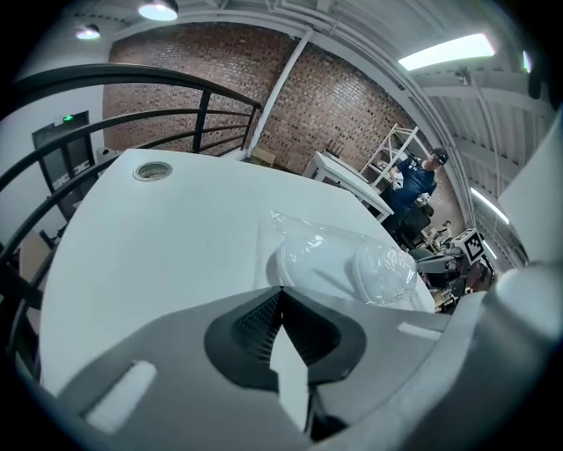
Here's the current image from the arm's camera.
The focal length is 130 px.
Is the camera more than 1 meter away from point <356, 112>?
yep
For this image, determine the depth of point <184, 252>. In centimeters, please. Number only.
11.6
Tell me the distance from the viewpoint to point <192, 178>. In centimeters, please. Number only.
19.1
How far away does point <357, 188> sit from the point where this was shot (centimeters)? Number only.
91.5
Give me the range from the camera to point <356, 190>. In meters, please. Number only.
0.931
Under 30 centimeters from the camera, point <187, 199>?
yep
